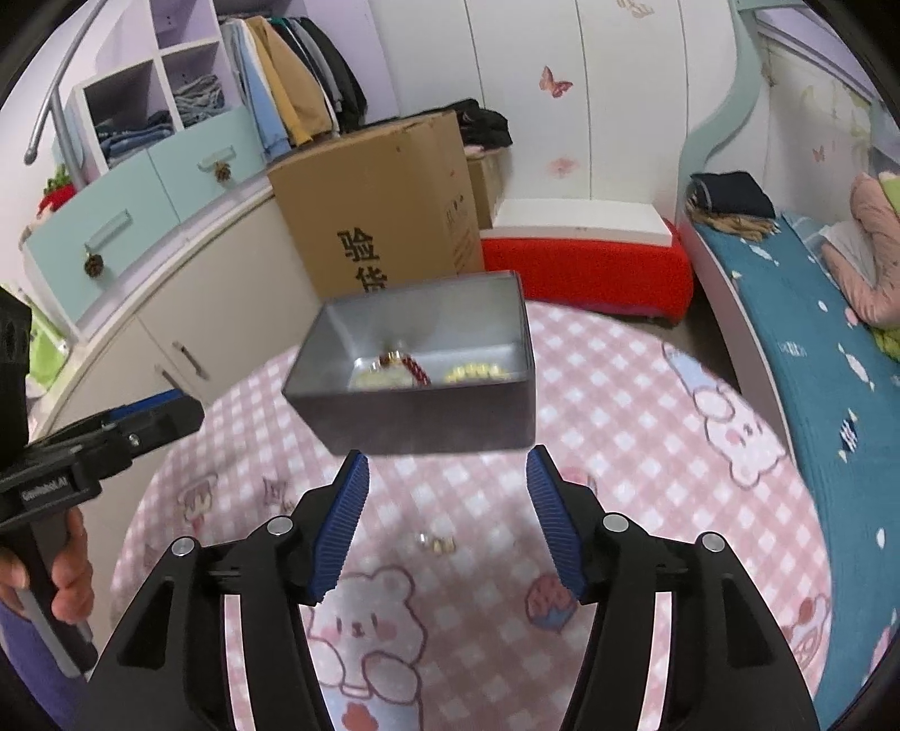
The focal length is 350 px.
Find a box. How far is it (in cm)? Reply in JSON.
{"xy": [448, 323], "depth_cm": 25.9}
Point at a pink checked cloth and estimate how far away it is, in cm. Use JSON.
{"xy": [473, 635], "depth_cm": 14.0}
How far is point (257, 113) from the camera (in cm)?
69.3
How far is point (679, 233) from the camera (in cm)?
108.7
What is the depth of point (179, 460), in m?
0.260
